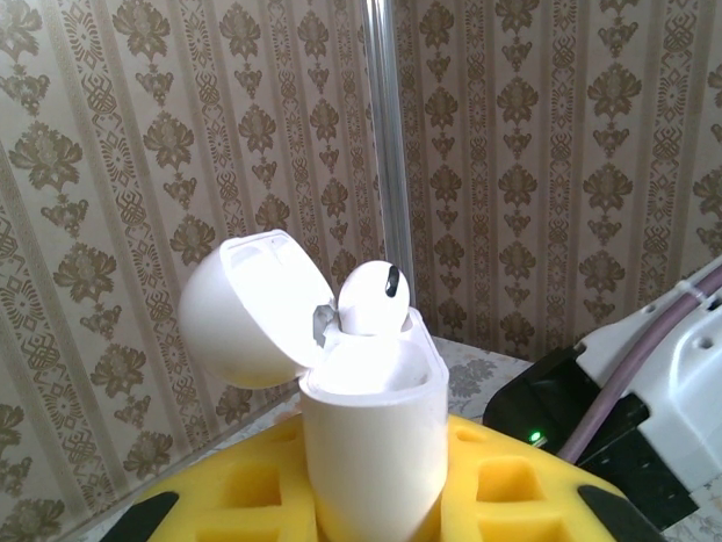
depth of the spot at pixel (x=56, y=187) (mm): 512
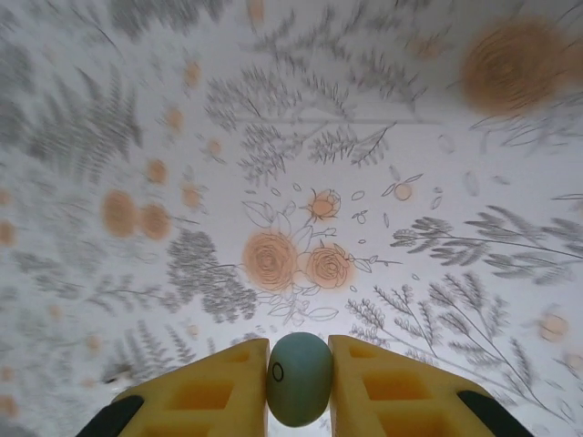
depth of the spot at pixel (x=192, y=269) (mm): 270
